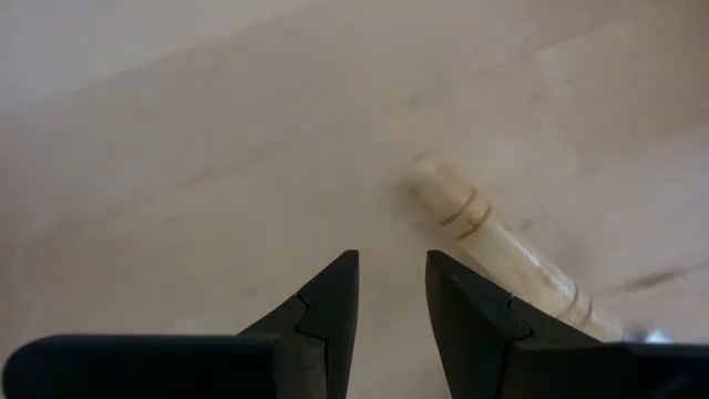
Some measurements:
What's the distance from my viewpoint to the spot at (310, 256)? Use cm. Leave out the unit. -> 13.3
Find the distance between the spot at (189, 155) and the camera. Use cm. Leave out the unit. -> 13.4
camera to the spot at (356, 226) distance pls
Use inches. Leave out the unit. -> 5.3
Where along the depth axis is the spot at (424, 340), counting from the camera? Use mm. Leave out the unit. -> 133
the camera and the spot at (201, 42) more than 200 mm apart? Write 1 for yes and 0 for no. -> 0
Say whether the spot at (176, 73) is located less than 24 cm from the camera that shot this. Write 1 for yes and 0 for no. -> 1
